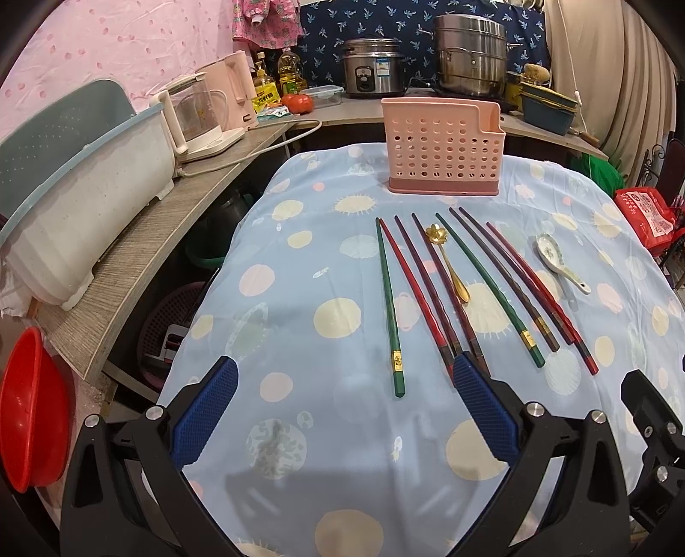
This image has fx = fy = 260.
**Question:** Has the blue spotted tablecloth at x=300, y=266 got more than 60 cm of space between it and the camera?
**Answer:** Nope

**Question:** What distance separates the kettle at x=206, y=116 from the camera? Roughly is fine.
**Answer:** About 48 cm

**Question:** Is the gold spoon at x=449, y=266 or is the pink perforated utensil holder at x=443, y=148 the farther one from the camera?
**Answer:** The pink perforated utensil holder

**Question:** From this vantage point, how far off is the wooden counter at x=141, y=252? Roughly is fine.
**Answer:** About 29 cm

